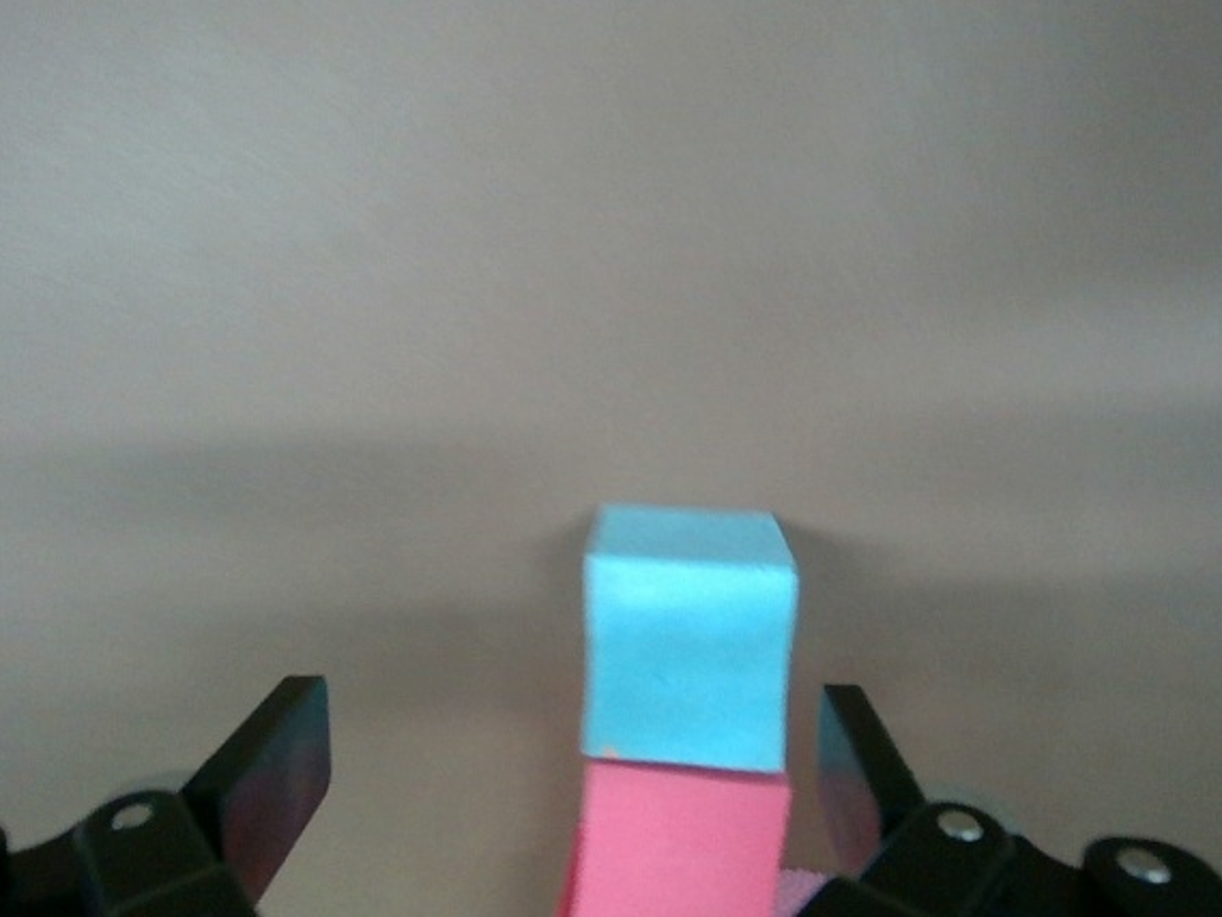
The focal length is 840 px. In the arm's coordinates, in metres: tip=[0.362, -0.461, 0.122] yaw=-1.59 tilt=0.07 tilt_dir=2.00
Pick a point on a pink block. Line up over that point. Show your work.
Pink block: at (675, 845)
Going straight down, the gripper lands at: (607, 601)
Offset right in the picture: about 0.018 m
Offset up in the picture: about -0.075 m
Picture right, in the arm's axes = (cos(yaw), sin(yaw)) = (cos(-1.59), sin(-1.59)) = (-0.019, -1.000)
Picture up, in the arm's axes = (-sin(yaw), cos(yaw)) = (1.000, -0.019)
Move = offset right * picture right + offset up * picture up = 0.018 * (-0.019, -1.000) + (-0.075) * (1.000, -0.019) = (-0.075, -0.017) m
Goal = tip + move = (0.362, -0.461) + (-0.075, -0.017) = (0.287, -0.478) m
Distance to move = sqrt((-0.075)^2 + (-0.017)^2) = 0.077 m
Lined up before moving (within 0.02 m)? 0.077 >= 0.02, so no
